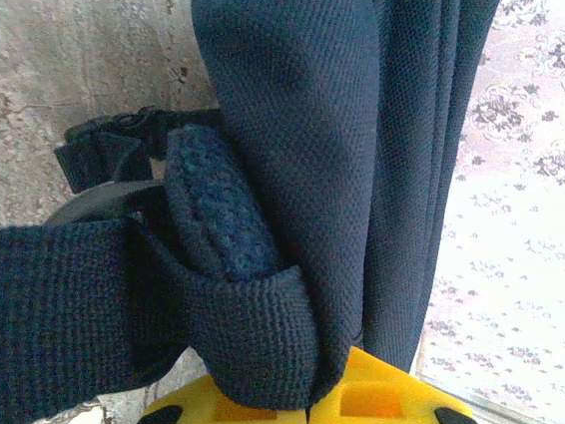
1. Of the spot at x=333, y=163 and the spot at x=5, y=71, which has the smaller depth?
spot at x=333, y=163
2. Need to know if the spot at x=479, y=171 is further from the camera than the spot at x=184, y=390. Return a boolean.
true
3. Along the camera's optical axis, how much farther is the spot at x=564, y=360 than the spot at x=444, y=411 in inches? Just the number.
20.4
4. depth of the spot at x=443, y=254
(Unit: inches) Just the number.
23.0
